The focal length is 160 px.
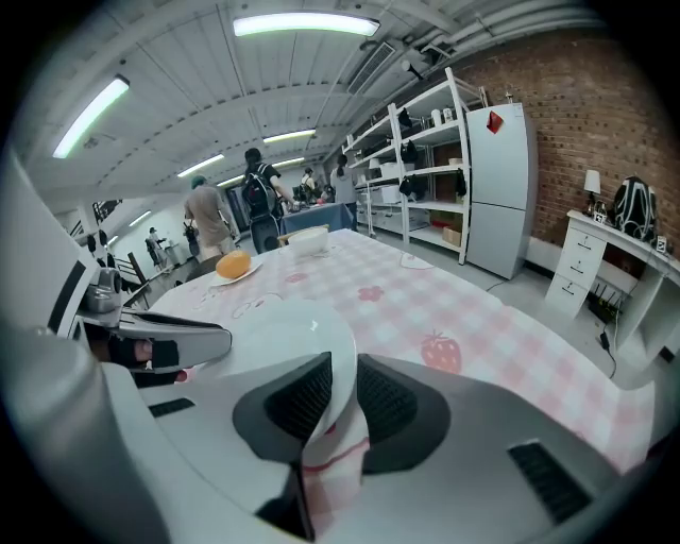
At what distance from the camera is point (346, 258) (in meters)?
0.33

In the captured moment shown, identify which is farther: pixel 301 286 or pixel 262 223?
pixel 262 223

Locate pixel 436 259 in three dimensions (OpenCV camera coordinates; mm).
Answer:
(1121, -181, 1785)

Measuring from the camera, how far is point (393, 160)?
8.190ft

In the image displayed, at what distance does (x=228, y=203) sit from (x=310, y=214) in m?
5.99

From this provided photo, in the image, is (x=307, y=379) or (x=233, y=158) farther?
(x=233, y=158)

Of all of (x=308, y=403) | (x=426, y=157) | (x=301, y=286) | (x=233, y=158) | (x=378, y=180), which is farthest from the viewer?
(x=233, y=158)

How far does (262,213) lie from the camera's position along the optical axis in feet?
4.78

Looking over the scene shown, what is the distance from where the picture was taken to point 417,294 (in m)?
0.19

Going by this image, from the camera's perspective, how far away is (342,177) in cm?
276.7

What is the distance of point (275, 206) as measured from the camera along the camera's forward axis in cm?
144.3

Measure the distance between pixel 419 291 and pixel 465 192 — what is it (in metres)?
1.67

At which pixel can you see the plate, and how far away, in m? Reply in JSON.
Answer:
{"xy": [275, 329], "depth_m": 0.141}

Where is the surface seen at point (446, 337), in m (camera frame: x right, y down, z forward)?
(0.095, 0.058, 0.127)

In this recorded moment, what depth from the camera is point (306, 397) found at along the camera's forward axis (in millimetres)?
71

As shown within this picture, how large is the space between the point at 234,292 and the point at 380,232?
10.175ft

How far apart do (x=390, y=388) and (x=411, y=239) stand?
2.70 meters

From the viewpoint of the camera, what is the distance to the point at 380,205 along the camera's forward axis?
2.58 metres
